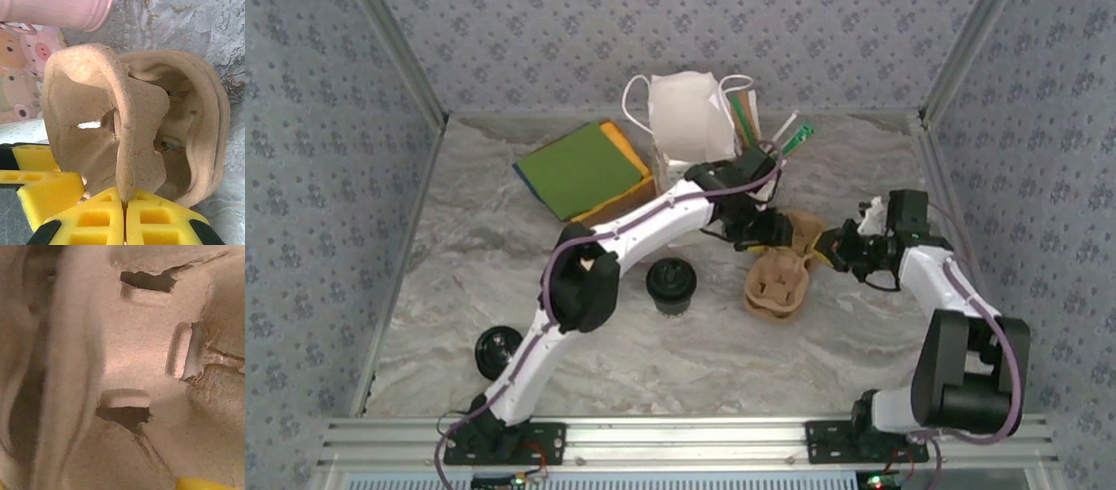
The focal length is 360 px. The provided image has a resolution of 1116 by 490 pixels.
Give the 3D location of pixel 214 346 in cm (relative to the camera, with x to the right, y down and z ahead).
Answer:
(3.5, -0.8, 14.1)

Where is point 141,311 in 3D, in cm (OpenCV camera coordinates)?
(0.7, -2.1, 13.5)

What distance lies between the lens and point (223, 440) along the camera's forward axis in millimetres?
135

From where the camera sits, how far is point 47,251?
96mm

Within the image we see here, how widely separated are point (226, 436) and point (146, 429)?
0.095 feet

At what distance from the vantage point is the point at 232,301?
0.440 feet

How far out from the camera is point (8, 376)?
94mm

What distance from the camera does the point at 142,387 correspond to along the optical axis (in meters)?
0.15

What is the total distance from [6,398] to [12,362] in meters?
0.01

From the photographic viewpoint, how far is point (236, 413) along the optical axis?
137 millimetres

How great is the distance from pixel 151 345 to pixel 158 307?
0.048ft

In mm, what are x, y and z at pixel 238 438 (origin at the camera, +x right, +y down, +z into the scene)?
(42, 26, 134)

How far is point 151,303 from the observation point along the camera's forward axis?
0.440ft

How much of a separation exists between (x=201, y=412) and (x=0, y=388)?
0.08 m

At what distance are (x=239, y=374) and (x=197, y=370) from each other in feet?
0.05

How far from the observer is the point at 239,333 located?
135 millimetres

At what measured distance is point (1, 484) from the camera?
89 millimetres
